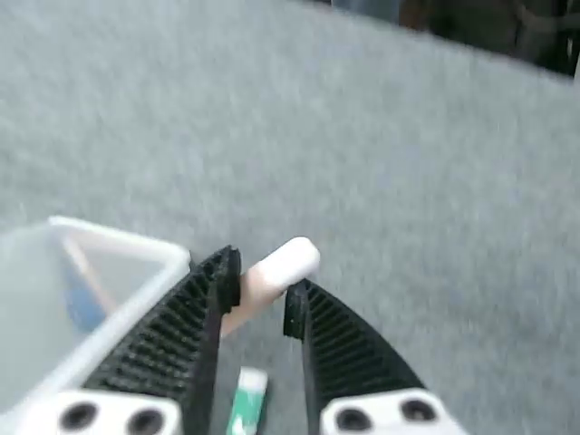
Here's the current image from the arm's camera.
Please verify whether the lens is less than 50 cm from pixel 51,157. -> Yep
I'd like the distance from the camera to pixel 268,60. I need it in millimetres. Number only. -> 364
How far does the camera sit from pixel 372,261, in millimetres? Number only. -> 316
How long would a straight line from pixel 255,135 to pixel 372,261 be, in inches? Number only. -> 5.6
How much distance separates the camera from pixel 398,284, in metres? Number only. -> 0.311
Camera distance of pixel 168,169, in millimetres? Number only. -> 334
